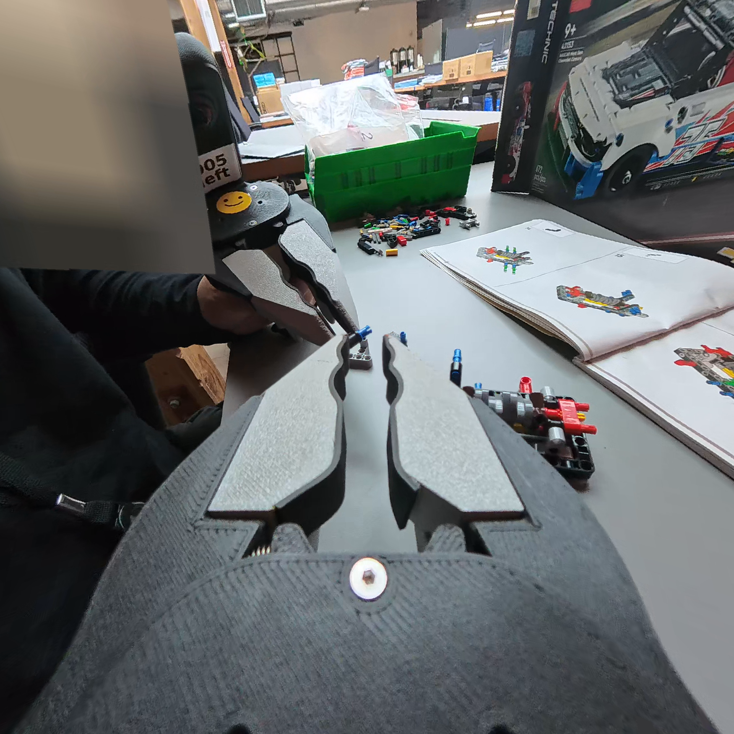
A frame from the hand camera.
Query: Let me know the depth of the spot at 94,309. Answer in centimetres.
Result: 30.9 centimetres
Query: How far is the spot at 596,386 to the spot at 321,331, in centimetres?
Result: 20.0 centimetres
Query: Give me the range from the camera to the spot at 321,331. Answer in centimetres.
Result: 18.1 centimetres
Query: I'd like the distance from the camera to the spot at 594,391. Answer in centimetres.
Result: 21.9 centimetres
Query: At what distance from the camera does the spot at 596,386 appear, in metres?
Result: 0.222 metres
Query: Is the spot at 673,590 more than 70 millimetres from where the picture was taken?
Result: Yes
